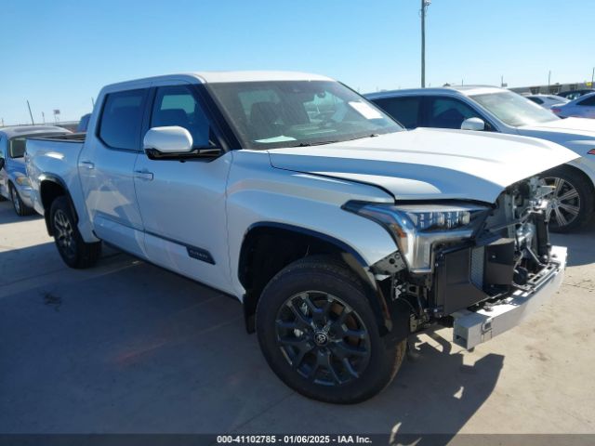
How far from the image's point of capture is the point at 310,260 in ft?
8.67

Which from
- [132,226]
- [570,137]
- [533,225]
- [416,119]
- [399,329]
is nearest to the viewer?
[399,329]

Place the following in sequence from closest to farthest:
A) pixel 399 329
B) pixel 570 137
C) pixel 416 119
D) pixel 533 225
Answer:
1. pixel 399 329
2. pixel 533 225
3. pixel 570 137
4. pixel 416 119

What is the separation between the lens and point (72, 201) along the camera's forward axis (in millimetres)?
5031

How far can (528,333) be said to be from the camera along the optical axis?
11.4 feet

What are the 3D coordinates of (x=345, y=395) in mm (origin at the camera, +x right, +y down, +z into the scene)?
(264, 950, 2664)

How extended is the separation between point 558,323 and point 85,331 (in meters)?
3.66

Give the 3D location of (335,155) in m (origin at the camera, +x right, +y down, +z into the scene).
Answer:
(0.21, -0.38, 2.71)

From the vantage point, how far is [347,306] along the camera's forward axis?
8.20ft

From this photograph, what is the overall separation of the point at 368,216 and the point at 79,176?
348cm

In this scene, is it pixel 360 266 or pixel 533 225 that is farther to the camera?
pixel 533 225

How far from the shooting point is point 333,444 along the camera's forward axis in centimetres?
249

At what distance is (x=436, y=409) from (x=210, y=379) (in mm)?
1405

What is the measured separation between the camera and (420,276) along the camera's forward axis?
2273 millimetres

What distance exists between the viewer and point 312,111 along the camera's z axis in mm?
3611

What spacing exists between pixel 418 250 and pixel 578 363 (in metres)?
1.65

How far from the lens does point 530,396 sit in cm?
277

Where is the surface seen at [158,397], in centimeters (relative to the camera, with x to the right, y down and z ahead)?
(-85, 107, 296)

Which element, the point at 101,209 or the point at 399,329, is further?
the point at 101,209

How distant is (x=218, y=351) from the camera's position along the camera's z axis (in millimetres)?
3477

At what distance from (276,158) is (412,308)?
44.3 inches

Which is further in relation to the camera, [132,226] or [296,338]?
[132,226]

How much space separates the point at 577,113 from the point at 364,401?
43.5ft
